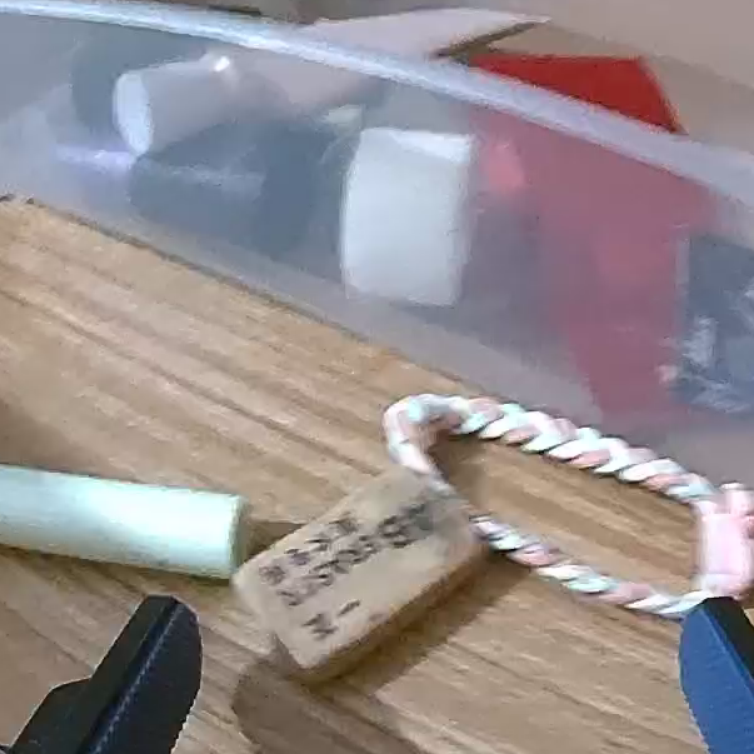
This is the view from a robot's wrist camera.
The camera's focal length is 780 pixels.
How long is the wooden tag at <389, 545> in reality? I need it in m. No need to be exact.
Answer:
0.04
Along the viewing direction, how far away is the wooden tag at <389, 545>? I need it in m. No need to be exact.
Answer:
0.13
Tell me how far into the scene the white roll at <168, 529> sits, measured from the camera. I need it in m. No need to be exact.
Answer:
0.13
